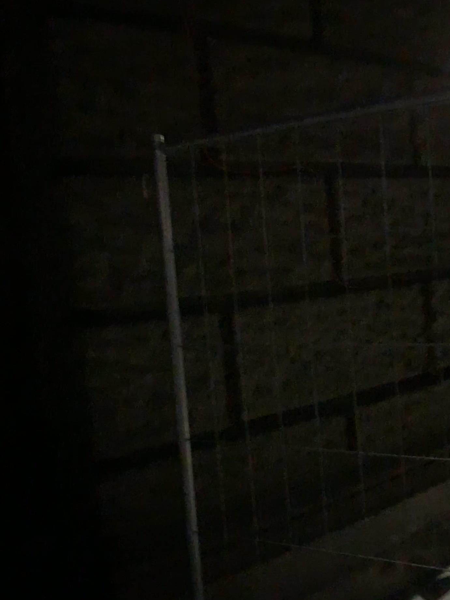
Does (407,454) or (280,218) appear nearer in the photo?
(280,218)

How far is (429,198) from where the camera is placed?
103 inches

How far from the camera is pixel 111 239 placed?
5.79 ft

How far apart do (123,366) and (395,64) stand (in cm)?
192

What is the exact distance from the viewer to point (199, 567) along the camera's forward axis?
1.95 metres

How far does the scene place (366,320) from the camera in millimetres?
2374

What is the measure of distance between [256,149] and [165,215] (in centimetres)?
68

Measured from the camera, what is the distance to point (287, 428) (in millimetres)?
2165

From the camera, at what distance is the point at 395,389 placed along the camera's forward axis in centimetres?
253

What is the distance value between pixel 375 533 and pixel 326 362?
820 mm

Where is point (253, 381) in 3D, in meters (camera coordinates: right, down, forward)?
(0.11, 0.32, 2.06)

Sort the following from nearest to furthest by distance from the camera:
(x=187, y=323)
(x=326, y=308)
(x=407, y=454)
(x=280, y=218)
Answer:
(x=187, y=323)
(x=280, y=218)
(x=326, y=308)
(x=407, y=454)

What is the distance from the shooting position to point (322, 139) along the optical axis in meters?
2.23

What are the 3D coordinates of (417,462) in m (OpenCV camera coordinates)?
(0.95, 0.80, 2.57)

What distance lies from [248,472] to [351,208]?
3.97ft

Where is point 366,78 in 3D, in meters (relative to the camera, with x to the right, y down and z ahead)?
(0.64, -1.01, 2.37)

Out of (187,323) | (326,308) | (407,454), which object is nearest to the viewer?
(187,323)

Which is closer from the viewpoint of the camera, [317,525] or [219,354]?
[219,354]

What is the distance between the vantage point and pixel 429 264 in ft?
8.67

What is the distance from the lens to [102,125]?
68.4 inches

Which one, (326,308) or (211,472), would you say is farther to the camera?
(326,308)

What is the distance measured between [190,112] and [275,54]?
1.63ft

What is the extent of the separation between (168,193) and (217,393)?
0.78 metres
